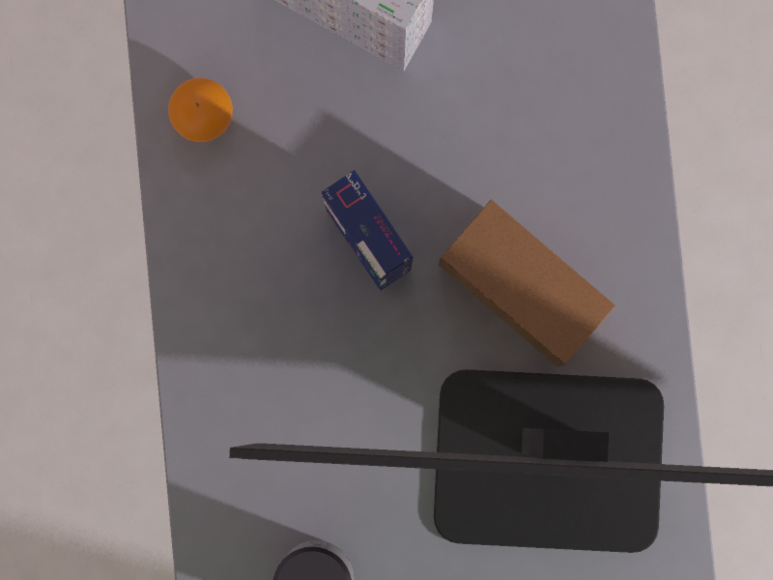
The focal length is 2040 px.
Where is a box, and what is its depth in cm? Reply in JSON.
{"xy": [526, 284], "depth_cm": 192.6}
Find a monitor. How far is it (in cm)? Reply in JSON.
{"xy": [539, 501], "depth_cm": 199.1}
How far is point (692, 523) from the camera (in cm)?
200.0
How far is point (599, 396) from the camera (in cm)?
199.8
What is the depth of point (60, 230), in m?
2.95
